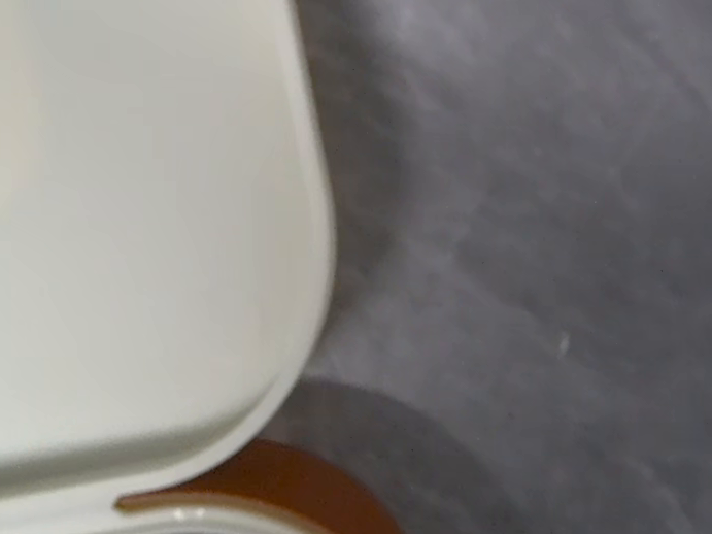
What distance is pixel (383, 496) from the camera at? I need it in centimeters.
I'd say 9.8 cm.

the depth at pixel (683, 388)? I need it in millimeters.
Roughly 94 mm.

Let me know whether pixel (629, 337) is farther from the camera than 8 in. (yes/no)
no

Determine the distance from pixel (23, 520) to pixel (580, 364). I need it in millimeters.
The distance is about 77 mm.

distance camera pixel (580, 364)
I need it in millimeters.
That's 94 mm.

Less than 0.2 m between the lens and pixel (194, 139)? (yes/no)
yes

